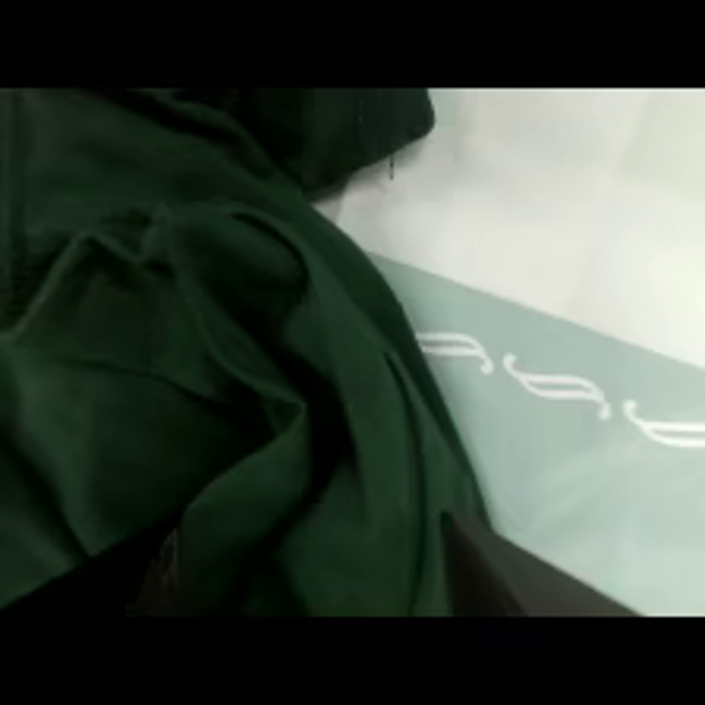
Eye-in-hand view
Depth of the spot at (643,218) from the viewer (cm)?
about 18.5 cm

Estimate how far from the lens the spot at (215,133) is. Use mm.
about 213 mm

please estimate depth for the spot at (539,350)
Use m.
about 0.204 m

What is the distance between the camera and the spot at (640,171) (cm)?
about 18.2 cm

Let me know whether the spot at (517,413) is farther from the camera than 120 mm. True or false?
true

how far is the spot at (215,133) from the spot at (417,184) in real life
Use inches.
about 2.4 in

